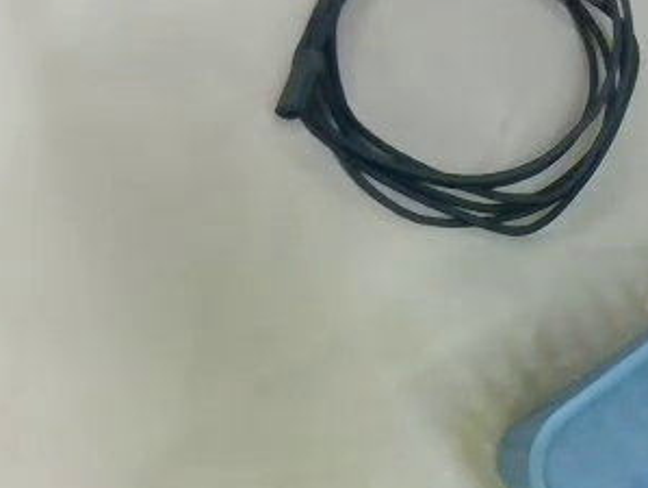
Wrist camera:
What's the camera's distance to the surface at (295, 209) in millimetres?
373 millimeters

how far the surface at (295, 209) from the surface at (282, 126)
Measure in millimetres.
42 millimeters

Let me check the distance from the surface at (9, 174) to the surface at (16, 94). Measure in millimetres.
44 millimeters

